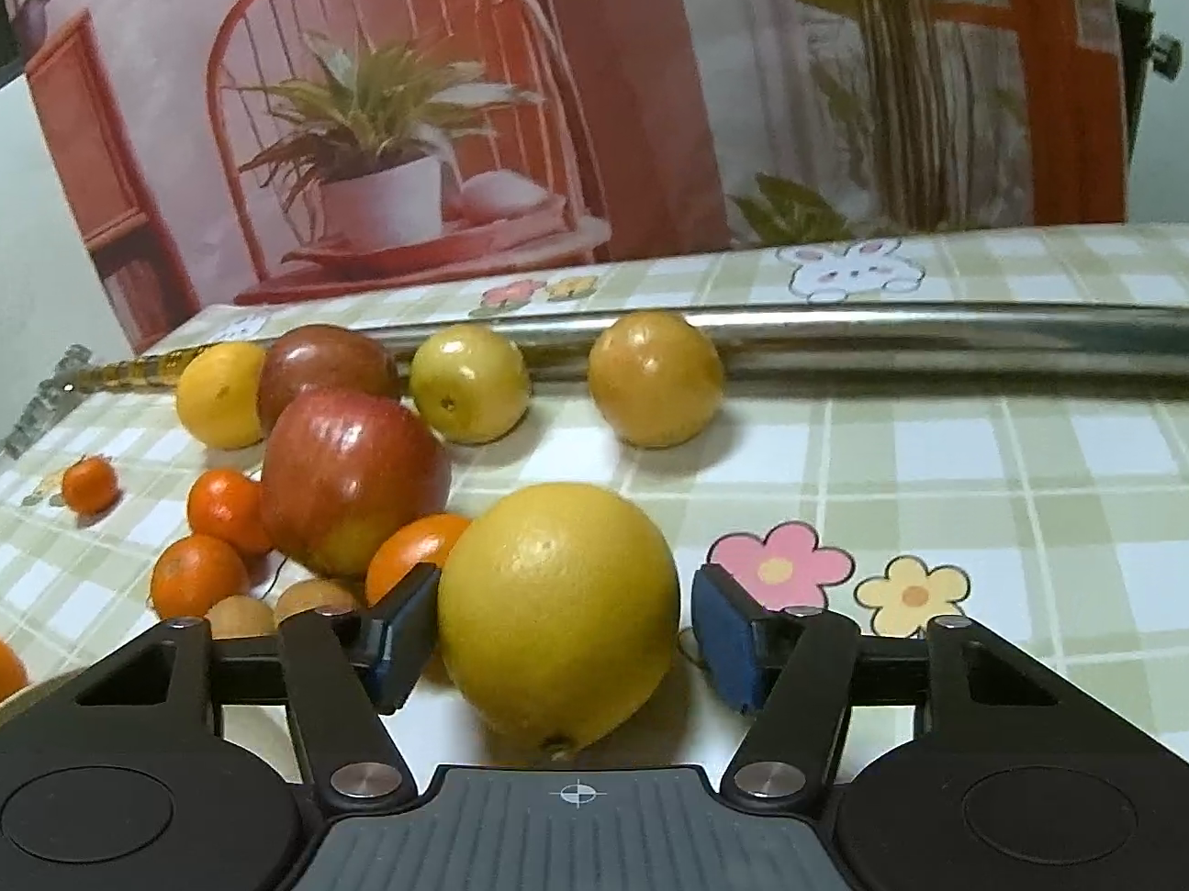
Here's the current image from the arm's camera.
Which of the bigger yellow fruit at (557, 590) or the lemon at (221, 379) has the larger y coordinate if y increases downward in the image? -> The bigger yellow fruit.
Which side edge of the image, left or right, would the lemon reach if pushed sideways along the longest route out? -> Right.
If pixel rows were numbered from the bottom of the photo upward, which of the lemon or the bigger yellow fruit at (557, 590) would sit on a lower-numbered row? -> The bigger yellow fruit.
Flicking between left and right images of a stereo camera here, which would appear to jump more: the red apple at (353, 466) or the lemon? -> The red apple.
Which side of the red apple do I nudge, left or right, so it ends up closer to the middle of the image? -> Left.
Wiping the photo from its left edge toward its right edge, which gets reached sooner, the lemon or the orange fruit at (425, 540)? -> The lemon.
